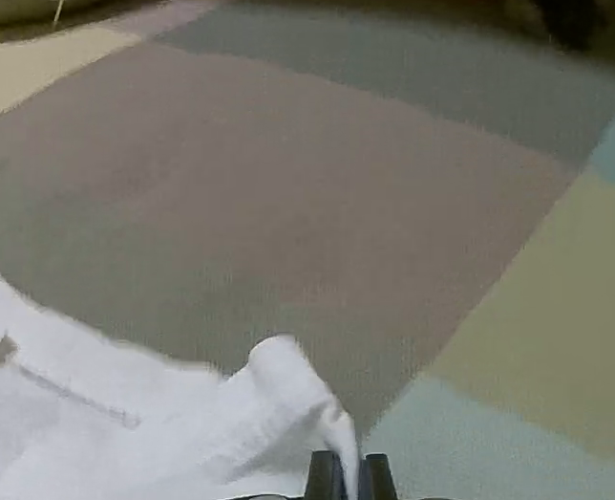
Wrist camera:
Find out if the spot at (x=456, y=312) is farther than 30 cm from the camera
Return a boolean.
False
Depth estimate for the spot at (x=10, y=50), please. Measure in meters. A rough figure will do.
0.39 m.
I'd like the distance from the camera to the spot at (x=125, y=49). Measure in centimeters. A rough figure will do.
37 cm.
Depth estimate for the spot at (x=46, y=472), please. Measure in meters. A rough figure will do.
0.15 m.
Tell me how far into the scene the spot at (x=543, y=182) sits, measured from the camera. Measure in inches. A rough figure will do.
10 in.
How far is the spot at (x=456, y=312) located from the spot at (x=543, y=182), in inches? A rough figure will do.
3 in.
